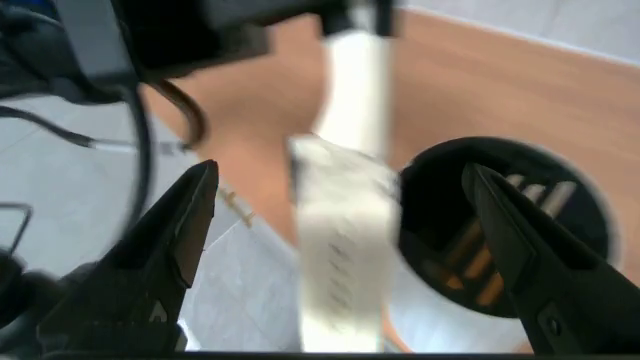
How far apart are the spot at x=451, y=100 and the spot at x=551, y=88 in real space, point to point, in cm? A rough figure will do. Use a full sentence.
Measured point to point, the spot at x=451, y=100 and the spot at x=551, y=88 are 17 cm apart.
What's the depth to the spot at x=480, y=75, in cm? A rough figure will do. Use a full sentence.
The spot at x=480, y=75 lies at roughly 64 cm from the camera.
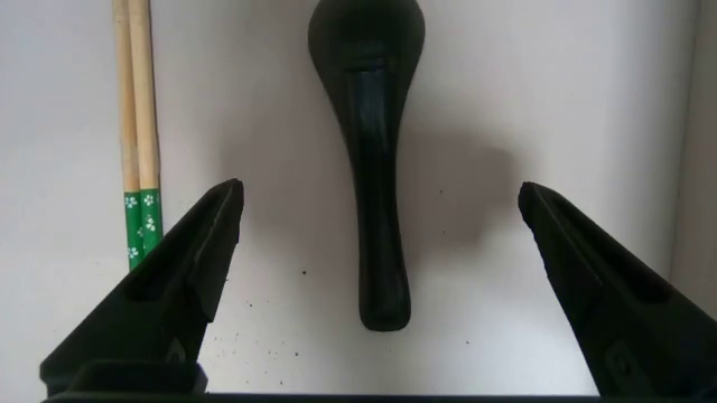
How far apart are the spot at x=270, y=297 and the spot at x=279, y=331 in real space, point to point, in cm? A rough figure will do. Use a full sentence.
Measured point to point, the spot at x=270, y=297 and the spot at x=279, y=331 are 2 cm apart.
What's the depth to the spot at x=270, y=297, in cm? A rough figure will do. Use a full sentence.
The spot at x=270, y=297 lies at roughly 18 cm from the camera.
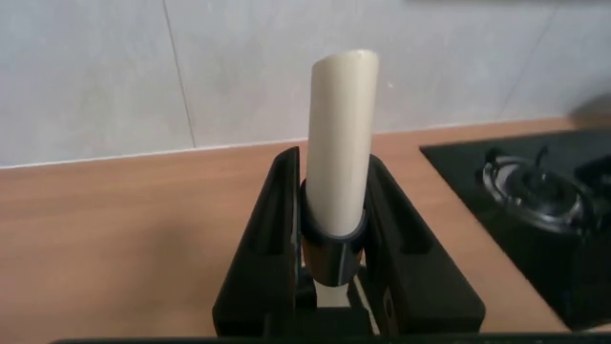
How far apart are the spot at x=583, y=90 and the spot at x=157, y=185 in real space, point to point, in cm? A rough figure will do. Use a full sentence.
Measured point to point, the spot at x=583, y=90 and the spot at x=157, y=185 are 107 cm apart.
What's the depth to the spot at x=157, y=185, in cm? A rough figure will do. Use a full sentence.
The spot at x=157, y=185 lies at roughly 58 cm from the camera.
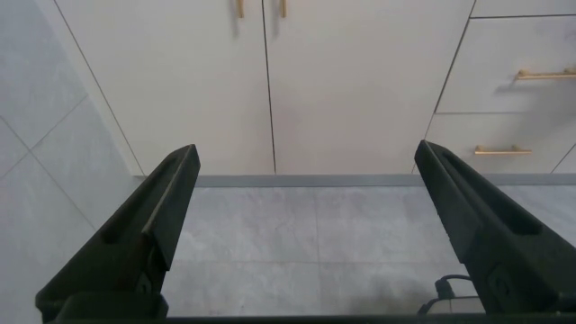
How far apart are the spot at x=559, y=75 and the spot at x=487, y=100 in real space, point to point, in cm? A rough figure will do. Use a full sentence.
Measured point to point, the spot at x=559, y=75 and the spot at x=487, y=100 are 15 cm apart.
What's the depth to the spot at x=296, y=251, in cm? A rough figure will do. Use a full sentence.
The spot at x=296, y=251 lies at roughly 87 cm from the camera.
